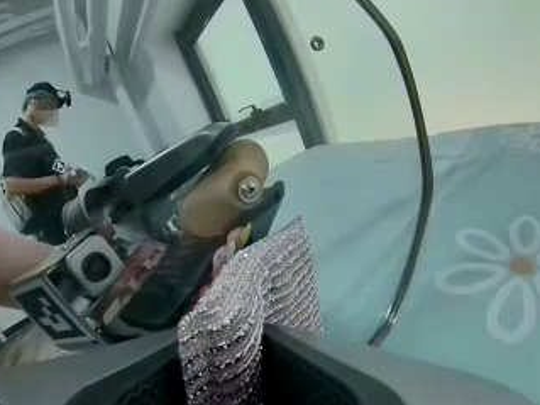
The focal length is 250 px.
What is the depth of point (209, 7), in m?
1.415
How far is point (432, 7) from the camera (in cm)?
58.2
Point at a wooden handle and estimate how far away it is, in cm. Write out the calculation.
Pixel: (225, 192)
Edges: (206, 175), (245, 209)
Span in pixels = sqrt((245 - 206)^2 + (209 - 175)^2) = 52 px
True span: about 3.1 cm
Distance = focal length * true span / span in pixels = 250 * 3.1 / 52 = 14.9 cm
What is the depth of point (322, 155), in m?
0.772
